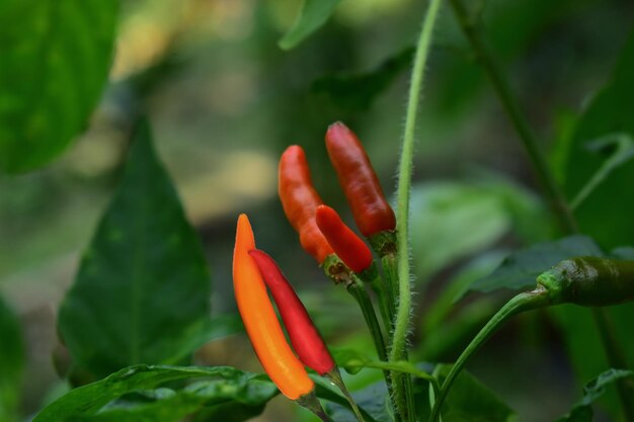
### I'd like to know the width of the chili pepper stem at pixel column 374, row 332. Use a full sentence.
To grasp the chili pepper stem at pixel column 374, row 332, the gripper must open about 0.002 meters.

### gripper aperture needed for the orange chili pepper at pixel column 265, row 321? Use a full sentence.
The breadth of the orange chili pepper at pixel column 265, row 321 is about 0.007 meters.

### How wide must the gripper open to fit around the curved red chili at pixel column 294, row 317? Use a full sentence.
The curved red chili at pixel column 294, row 317 has a width of 0.005 meters.

